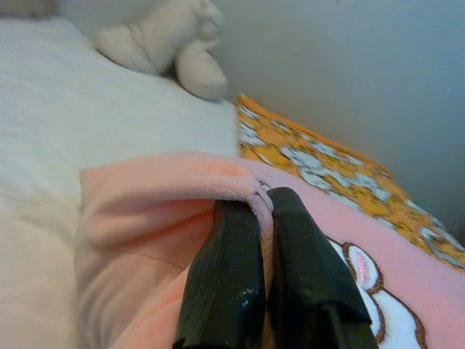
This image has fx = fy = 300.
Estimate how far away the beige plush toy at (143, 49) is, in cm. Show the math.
Physical size ≈ 36.4 cm
Edges: (97, 49), (209, 49)
Size in pixels = 209 - 97 = 112 px
Depth = focal length · physical size / size in pixels = 300 · 36.4 / 112 = 97.5 cm
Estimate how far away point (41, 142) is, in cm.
46.2
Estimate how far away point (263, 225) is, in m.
0.075
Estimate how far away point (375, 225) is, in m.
0.166
